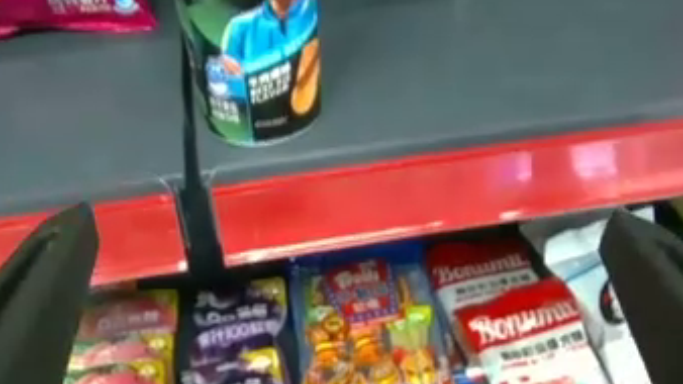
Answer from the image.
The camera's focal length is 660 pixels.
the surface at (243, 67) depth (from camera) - 12.2 inches
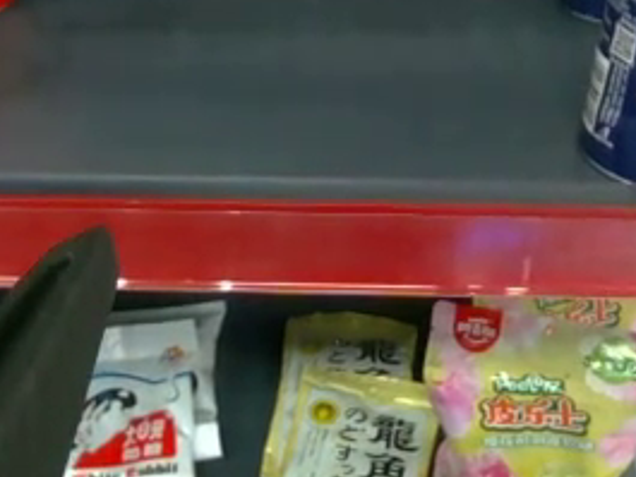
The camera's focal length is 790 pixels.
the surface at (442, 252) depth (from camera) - 12.9 inches
